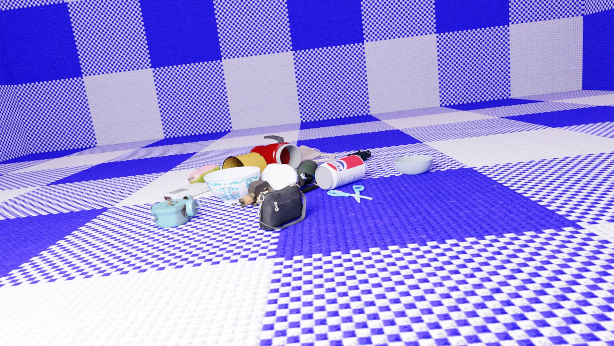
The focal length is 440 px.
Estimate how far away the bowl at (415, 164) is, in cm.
121.1
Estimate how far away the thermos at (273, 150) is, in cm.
131.3
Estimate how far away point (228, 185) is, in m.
1.10
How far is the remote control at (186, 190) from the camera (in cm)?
125.6
